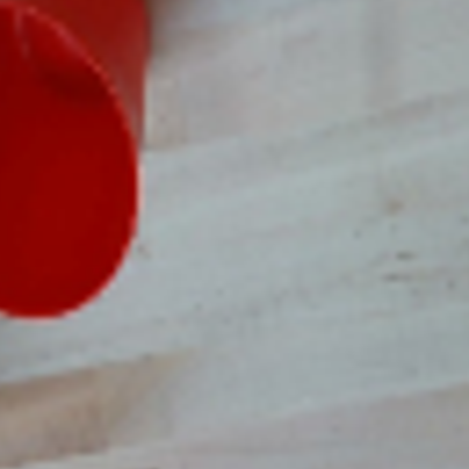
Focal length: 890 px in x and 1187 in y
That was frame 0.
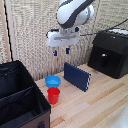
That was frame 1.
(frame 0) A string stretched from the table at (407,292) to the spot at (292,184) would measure 2.5 in.
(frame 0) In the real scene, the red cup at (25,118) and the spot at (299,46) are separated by 4.2 in, point to point.
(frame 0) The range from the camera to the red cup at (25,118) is 13.6 in.
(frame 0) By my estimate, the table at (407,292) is 15.1 in from the camera.
